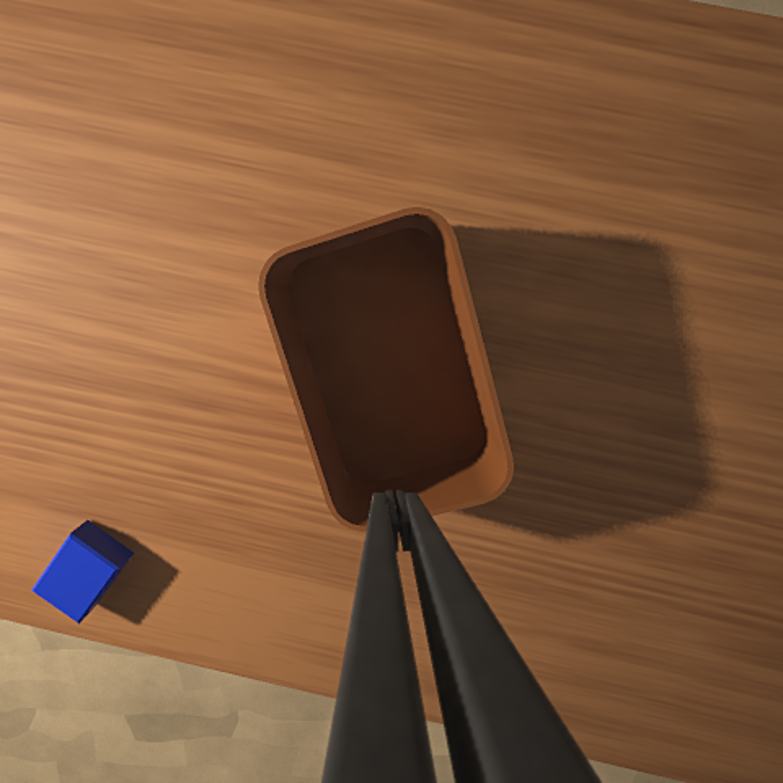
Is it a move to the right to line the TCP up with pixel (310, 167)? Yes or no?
no

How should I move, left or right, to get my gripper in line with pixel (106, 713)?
Left!

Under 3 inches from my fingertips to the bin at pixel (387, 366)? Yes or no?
no

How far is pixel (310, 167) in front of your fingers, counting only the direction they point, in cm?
Close to 15.0 centimeters.

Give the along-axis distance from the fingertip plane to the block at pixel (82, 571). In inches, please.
It's 5.4 inches.

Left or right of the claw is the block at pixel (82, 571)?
Confirmed: left.

